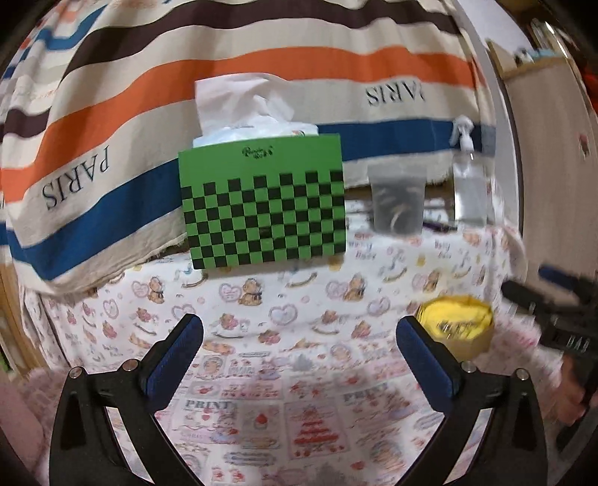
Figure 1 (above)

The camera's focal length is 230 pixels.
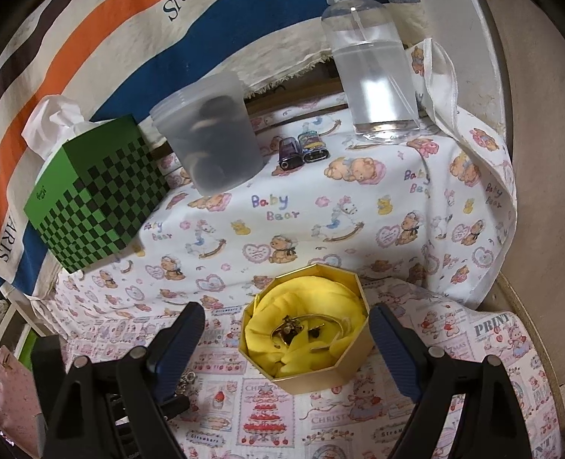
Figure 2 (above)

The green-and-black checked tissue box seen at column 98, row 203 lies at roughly 7 inches from the camera.
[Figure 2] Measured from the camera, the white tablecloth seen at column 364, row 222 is 8 inches away.
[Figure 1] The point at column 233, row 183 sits 9 inches from the camera.
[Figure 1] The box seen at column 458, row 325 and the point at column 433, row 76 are 17 inches apart.
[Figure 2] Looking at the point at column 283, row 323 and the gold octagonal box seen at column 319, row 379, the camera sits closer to the gold octagonal box seen at column 319, row 379.
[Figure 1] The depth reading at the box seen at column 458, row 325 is 10 inches.
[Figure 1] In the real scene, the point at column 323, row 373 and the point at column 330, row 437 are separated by 4 inches, point to point.
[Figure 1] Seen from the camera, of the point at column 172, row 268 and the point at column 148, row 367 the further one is the point at column 172, row 268.
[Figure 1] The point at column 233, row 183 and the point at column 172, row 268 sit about 5 inches from each other.
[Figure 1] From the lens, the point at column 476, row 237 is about 12 inches away.
